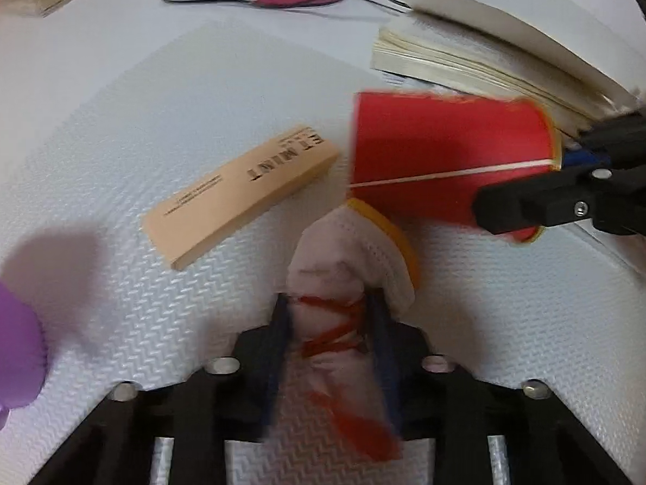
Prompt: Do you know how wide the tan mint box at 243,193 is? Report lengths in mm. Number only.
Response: 27

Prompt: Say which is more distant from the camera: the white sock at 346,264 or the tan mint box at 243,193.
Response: tan mint box

